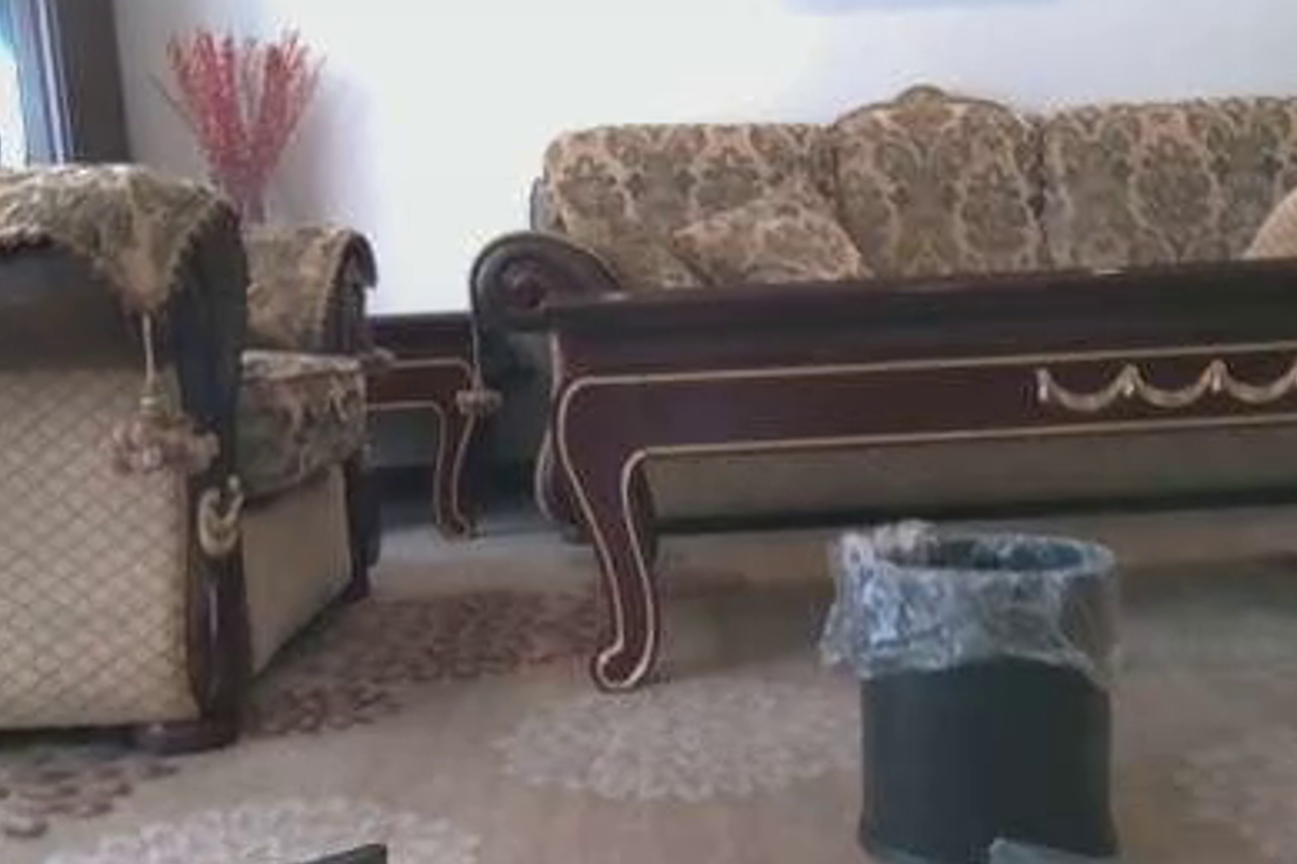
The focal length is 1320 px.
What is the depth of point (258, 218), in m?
3.386
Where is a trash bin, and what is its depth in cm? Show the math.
Pixel: (978, 635)
Edge pixels: (861, 703), (1108, 703)
Size in the image = 1108 - 861 = 247 px
Physical size ≈ 19.8 cm
Distance from the camera = focal length * physical size / size in the image = 1320 * 19.8 / 247 = 105.8 cm
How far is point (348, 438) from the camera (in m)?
2.021
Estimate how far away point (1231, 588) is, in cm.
208.7
